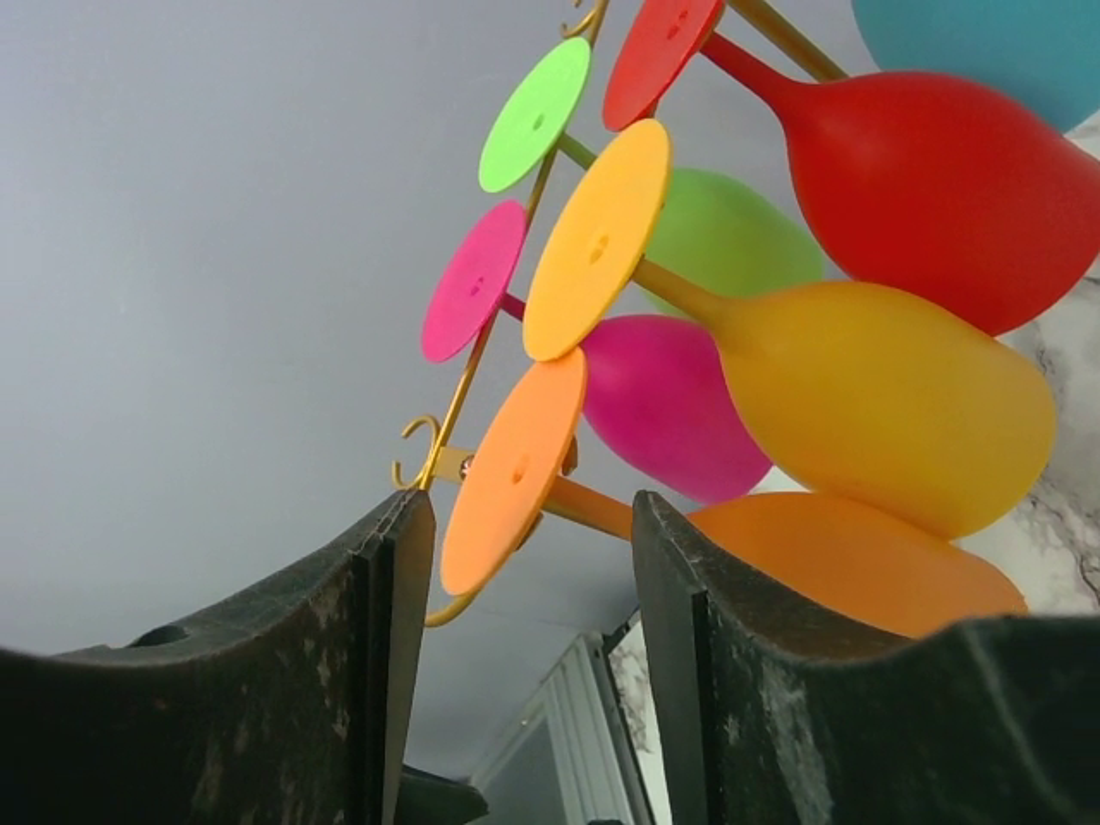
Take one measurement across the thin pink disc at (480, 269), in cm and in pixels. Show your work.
Physical span ≈ 7.3 cm
Edge pixels: (435, 361), (515, 201)
Apparent span = sqrt((515 - 435)^2 + (361 - 201)^2) = 179 px
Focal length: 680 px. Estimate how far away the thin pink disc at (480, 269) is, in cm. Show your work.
Distance = focal length * physical span / apparent span = 680 * 7.3 / 179 = 27.7 cm
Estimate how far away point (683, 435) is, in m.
0.304
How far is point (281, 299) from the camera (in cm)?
49.2
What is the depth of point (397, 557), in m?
0.113
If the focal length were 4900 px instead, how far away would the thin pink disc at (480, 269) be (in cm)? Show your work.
Distance = focal length * physical span / apparent span = 4900 * 7.3 / 179 = 199.8 cm
